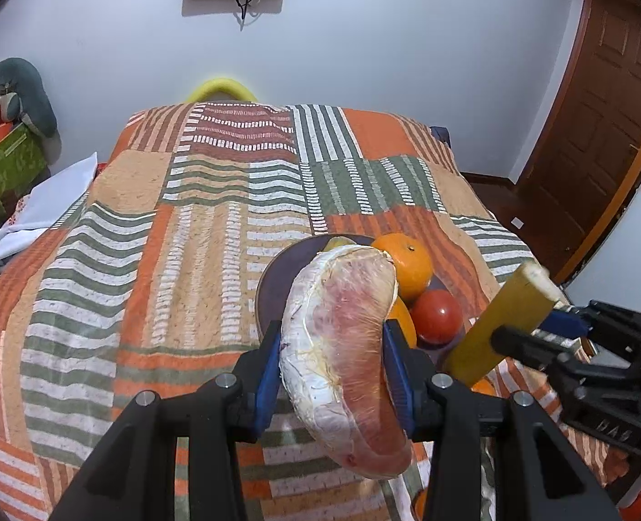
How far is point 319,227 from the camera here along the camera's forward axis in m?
0.336

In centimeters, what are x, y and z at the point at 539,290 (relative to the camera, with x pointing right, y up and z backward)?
(11.5, -1.7, -11.5)

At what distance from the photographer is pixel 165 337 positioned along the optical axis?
0.637 ft

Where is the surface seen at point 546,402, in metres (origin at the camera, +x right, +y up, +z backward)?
(0.235, -0.153, -0.193)

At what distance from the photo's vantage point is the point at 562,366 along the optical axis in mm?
88

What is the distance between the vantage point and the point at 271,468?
146 millimetres

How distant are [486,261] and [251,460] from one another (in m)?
0.345

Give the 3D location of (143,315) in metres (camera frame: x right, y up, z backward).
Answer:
(-0.150, -0.046, -0.200)

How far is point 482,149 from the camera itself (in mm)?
1573

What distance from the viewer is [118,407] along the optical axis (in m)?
0.146

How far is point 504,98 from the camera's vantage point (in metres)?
1.279

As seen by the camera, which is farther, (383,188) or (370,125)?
(370,125)

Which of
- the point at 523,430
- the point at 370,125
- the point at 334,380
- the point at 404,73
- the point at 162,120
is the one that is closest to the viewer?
the point at 523,430

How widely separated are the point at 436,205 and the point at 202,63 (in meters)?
1.115

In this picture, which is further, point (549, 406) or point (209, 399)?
point (549, 406)

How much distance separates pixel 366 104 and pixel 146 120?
110.6 centimetres

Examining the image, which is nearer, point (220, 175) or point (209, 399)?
point (209, 399)

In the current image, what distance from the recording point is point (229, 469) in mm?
46

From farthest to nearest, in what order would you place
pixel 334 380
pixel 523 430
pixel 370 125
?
1. pixel 370 125
2. pixel 334 380
3. pixel 523 430

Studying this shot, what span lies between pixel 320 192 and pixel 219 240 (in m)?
0.164

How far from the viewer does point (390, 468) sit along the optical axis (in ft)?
0.269

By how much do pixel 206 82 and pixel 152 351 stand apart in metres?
1.182

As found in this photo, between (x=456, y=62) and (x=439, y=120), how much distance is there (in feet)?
1.236
